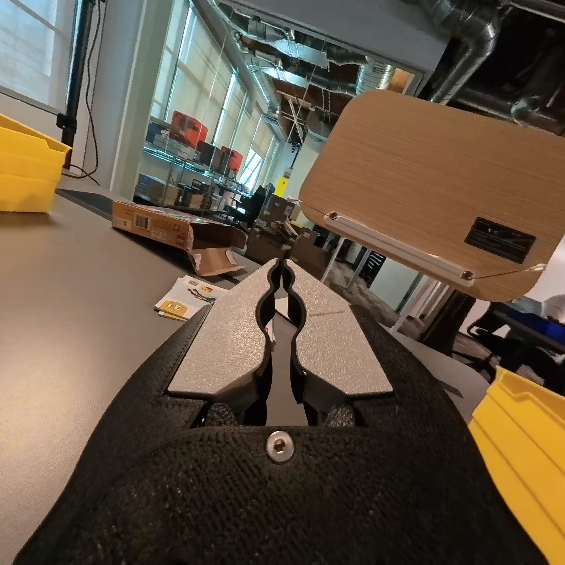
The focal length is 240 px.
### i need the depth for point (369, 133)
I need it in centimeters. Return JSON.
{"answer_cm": 37.1}

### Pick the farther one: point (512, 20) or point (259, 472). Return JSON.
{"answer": "point (512, 20)"}

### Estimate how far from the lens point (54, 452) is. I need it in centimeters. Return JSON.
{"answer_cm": 11.9}

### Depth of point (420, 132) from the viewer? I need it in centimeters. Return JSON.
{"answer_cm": 35.3}

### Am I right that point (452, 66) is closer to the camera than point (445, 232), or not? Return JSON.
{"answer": false}

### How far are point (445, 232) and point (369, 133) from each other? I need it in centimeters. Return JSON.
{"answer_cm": 19.2}

